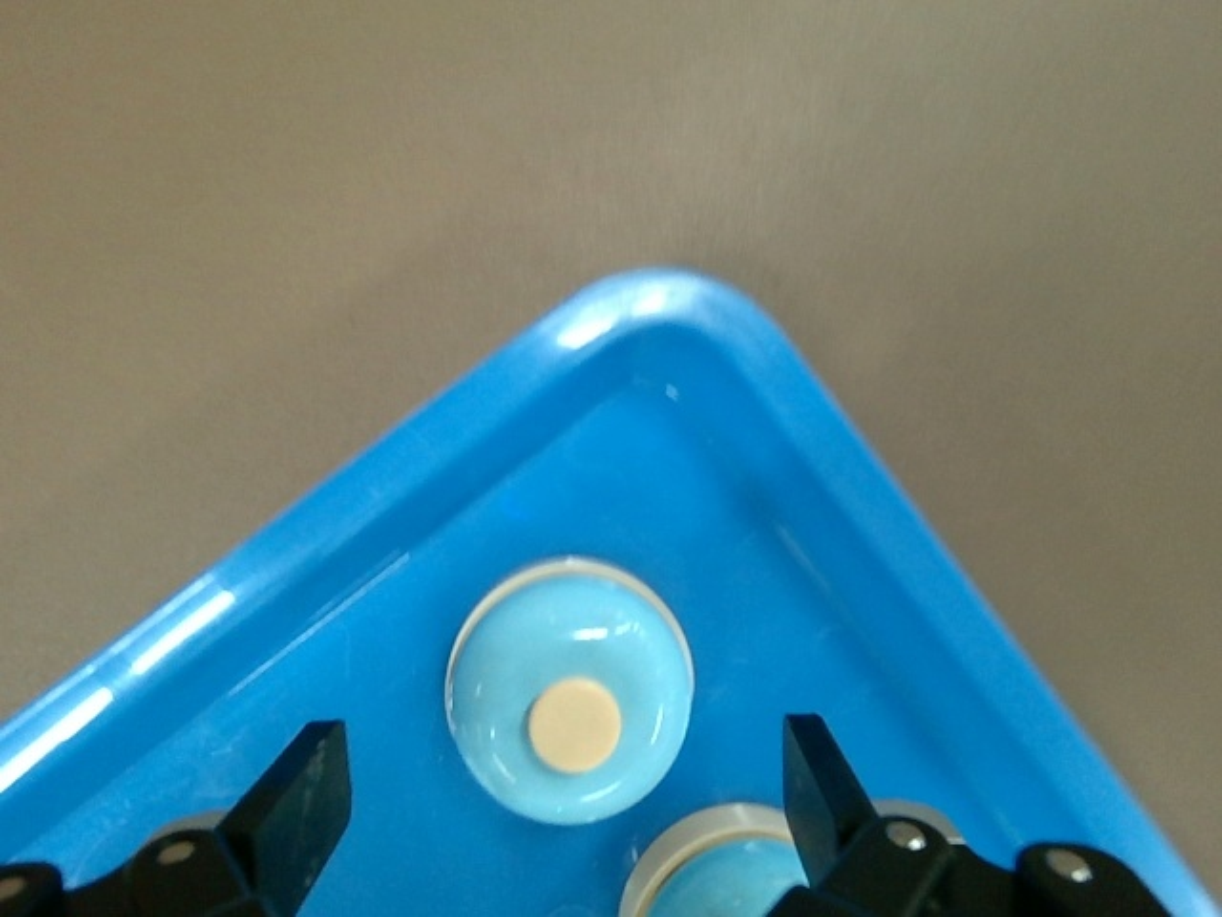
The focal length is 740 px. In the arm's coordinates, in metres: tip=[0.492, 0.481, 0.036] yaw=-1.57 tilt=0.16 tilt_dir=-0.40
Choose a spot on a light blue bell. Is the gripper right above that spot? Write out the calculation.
Light blue bell: at (571, 715)
Spot straight below the gripper: (566, 728)
Error right in the image ≈ 0.001 m
Error up in the image ≈ 0.003 m
Image right, in the arm's axes = (cos(yaw), sin(yaw)) = (cos(-1.57), sin(-1.57)) = (0.001, -1.000)
Image up, in the arm's axes = (-sin(yaw), cos(yaw)) = (1.000, 0.001)
Move = error right × image right + error up × image up = 0.001 × (0.001, -1.000) + 0.003 × (1.000, 0.001) = (0.003, -0.001) m
New position = tip + move = (0.492, 0.481) + (0.003, -0.001) = (0.495, 0.480) m
Distance to move = √(0.003² + (-0.001)²) = 0.003 m
Lined up (within 0.02 m)? 0.003 < 0.02, so yes
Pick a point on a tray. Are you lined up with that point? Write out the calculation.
Tray: at (650, 308)
Spot straight below the gripper: (566, 728)
Error right in the image ≈ 0.021 m
Error up in the image ≈ 0.096 m
Image right, in the arm's axes = (cos(yaw), sin(yaw)) = (cos(-1.57), sin(-1.57)) = (0.001, -1.000)
Image up, in the arm's axes = (-sin(yaw), cos(yaw)) = (1.000, 0.001)
Move = error right × image right + error up × image up = 0.021 × (0.001, -1.000) + 0.096 × (1.000, 0.001) = (0.096, -0.021) m
New position = tip + move = (0.492, 0.481) + (0.096, -0.021) = (0.588, 0.460) m
Distance to move = √(0.096² + (-0.021)²) = 0.098 m
Lined up (within 0.02 m)? 0.098 ≥ 0.02, so no
